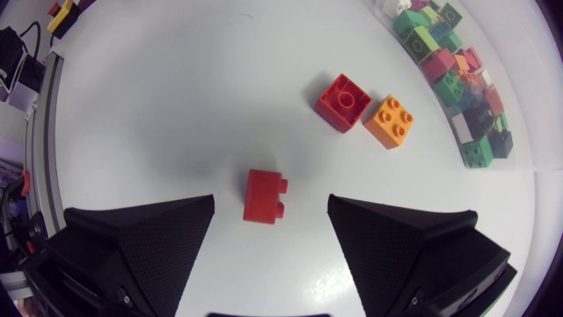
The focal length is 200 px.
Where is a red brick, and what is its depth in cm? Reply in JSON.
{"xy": [263, 195], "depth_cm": 11.5}
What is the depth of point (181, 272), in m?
0.063
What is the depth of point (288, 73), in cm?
16.3
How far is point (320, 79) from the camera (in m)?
0.162
